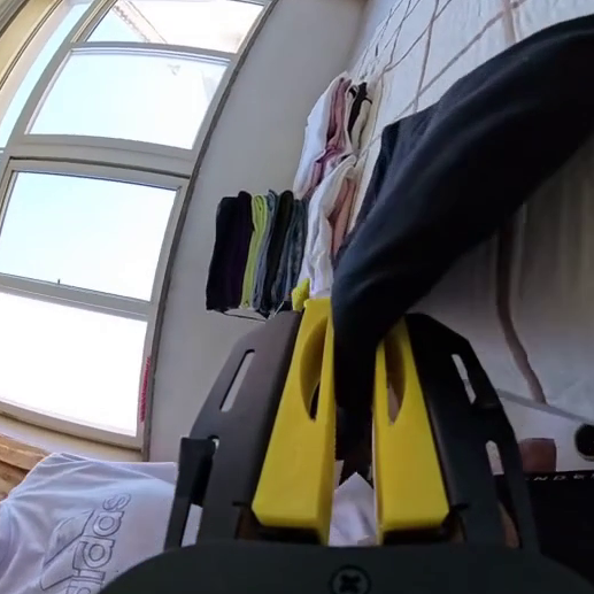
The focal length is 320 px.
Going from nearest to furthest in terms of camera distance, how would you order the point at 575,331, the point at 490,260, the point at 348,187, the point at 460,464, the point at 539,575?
the point at 539,575, the point at 460,464, the point at 575,331, the point at 490,260, the point at 348,187

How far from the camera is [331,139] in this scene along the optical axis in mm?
658

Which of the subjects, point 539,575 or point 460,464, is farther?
point 460,464

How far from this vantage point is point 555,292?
140 mm

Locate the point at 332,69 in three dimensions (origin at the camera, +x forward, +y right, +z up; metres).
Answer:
(1.432, 0.127, 1.156)

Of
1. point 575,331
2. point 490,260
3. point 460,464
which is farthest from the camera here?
point 490,260

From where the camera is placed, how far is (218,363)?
4.598 ft

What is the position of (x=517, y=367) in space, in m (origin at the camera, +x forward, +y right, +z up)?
(0.189, 0.156, -0.046)

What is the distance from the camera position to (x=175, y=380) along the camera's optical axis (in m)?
1.40

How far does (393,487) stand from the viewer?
57 mm

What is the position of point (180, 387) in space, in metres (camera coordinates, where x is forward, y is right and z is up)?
(1.397, -0.539, -0.392)

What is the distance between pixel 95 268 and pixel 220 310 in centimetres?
101.6

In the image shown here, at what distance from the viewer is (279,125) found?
4.718ft

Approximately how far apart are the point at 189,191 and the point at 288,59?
0.84m

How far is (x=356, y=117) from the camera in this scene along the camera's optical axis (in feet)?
2.16

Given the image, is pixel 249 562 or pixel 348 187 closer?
pixel 249 562

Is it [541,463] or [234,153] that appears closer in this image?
[541,463]

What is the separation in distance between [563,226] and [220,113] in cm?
165.6

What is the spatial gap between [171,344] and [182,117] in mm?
1177

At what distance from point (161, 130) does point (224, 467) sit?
1916 mm

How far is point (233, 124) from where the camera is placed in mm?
1443

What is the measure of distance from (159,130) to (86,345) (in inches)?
46.06

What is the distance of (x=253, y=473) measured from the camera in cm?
6.5
